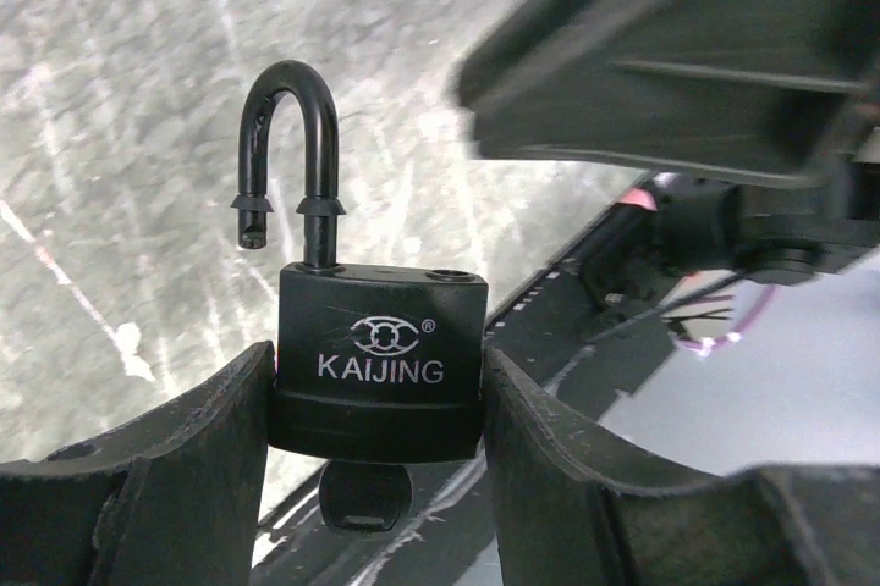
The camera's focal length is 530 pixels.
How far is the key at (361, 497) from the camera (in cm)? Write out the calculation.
True size: about 2.5 cm
Endpoints: (318, 497), (411, 497)
Size in pixels = 411 - 318 = 93 px
Depth = focal length * true size / size in pixels = 530 * 2.5 / 93 = 14.2 cm
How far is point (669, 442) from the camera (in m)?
0.43
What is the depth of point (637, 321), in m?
0.41
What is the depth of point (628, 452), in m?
0.08
